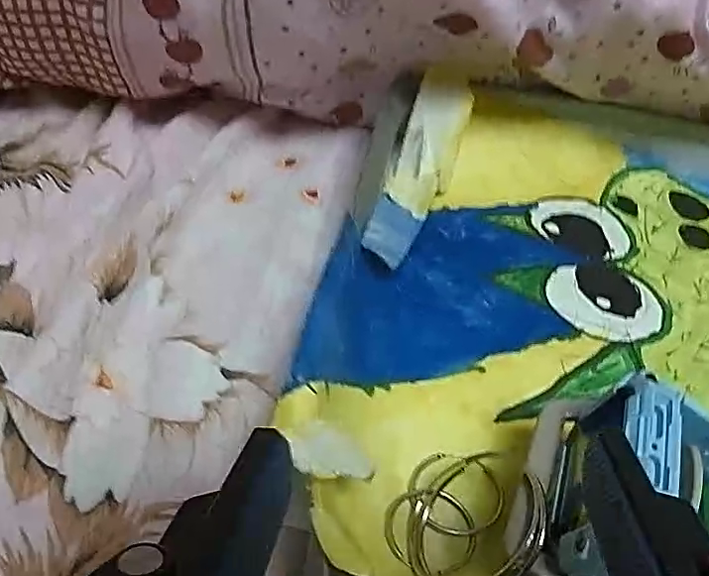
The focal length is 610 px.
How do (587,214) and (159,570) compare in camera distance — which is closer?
(159,570)

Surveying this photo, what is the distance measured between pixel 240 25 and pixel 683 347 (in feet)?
0.764

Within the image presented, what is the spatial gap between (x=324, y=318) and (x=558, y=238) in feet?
0.458

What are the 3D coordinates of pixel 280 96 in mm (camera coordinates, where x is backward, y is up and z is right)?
(-292, 95, -38)

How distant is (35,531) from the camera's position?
16.5 cm

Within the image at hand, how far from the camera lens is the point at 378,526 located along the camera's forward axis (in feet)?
0.548

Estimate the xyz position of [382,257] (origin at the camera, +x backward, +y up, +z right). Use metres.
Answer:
(-0.225, 0.011, 0.010)

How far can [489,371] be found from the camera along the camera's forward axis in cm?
22.0

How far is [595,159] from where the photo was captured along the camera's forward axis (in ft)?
0.975

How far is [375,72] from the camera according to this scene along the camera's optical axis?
273 mm

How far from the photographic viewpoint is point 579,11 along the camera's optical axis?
0.223 meters

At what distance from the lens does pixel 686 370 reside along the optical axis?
22.1cm

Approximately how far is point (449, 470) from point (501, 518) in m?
0.023

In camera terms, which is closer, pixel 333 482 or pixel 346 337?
pixel 333 482

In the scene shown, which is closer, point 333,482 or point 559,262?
point 333,482

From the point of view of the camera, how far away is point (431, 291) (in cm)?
24.4

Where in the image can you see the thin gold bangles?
[463, 525]

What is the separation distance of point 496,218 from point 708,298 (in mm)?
108
